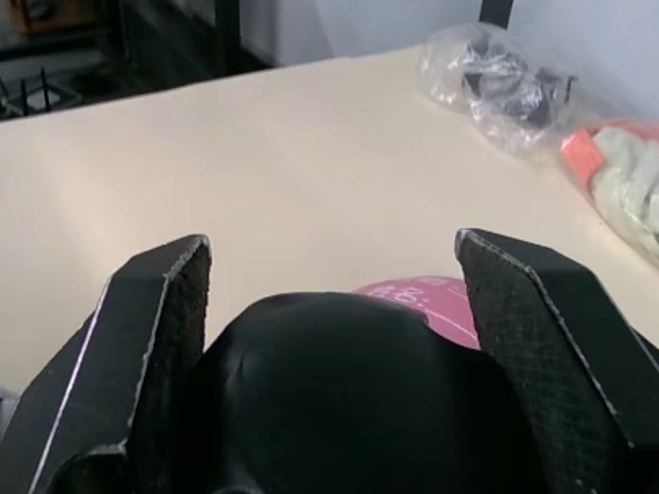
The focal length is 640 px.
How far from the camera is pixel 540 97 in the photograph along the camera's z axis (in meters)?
0.76

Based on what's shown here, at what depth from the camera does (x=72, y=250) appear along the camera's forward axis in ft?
1.85

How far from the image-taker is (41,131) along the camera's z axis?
0.73m

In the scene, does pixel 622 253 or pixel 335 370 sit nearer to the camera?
pixel 335 370

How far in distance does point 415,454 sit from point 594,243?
61.6 cm

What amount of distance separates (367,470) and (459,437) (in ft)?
0.04

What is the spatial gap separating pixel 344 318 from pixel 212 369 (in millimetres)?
18

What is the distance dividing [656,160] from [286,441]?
0.68 metres

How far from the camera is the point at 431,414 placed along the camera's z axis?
0.07 metres

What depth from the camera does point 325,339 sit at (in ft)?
0.25

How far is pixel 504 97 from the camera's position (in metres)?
0.78

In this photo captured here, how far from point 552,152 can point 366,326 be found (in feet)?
2.38

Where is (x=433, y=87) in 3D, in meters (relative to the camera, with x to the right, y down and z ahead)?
(0.136, -0.215, 0.866)

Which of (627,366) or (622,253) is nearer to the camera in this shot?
(627,366)

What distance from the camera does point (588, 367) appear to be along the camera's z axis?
0.07 meters

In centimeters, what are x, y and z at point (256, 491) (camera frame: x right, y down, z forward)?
(-0.7, 2.3, 6.2)

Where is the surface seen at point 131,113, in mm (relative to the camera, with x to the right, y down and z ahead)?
(-254, -169, 782)

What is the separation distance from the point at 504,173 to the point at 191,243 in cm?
67.9

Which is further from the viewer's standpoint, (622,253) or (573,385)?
(622,253)

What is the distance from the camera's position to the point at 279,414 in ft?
0.22

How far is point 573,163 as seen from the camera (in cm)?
70.9

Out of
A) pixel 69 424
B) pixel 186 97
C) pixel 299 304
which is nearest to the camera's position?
pixel 69 424

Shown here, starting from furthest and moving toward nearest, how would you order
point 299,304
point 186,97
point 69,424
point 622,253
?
point 186,97 > point 622,253 > point 299,304 > point 69,424
